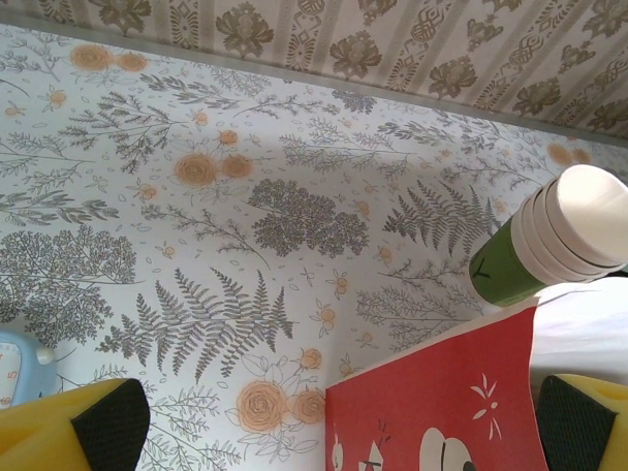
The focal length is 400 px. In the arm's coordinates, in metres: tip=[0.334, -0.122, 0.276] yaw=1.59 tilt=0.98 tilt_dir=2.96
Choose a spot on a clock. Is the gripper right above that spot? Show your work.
Clock: at (28, 374)
Where the gripper would land: (246, 446)
Offset right in the image ≈ -0.148 m
Offset up in the image ≈ 0.039 m
Image right, in the arm's axes = (cos(yaw), sin(yaw)) = (cos(1.59), sin(1.59)) = (-0.019, 1.000)
Image up, in the arm's axes = (-sin(yaw), cos(yaw)) = (-1.000, -0.019)
Move = offset right * image right + offset up * image up = -0.148 * (-0.019, 1.000) + 0.039 * (-1.000, -0.019) = (-0.036, -0.149) m
Goal = tip + move = (0.334, -0.122) + (-0.036, -0.149) = (0.298, -0.271) m
Distance to move = sqrt((-0.036)^2 + (-0.149)^2) = 0.153 m
Lined up (within 0.02 m)? 0.153 >= 0.02, so no
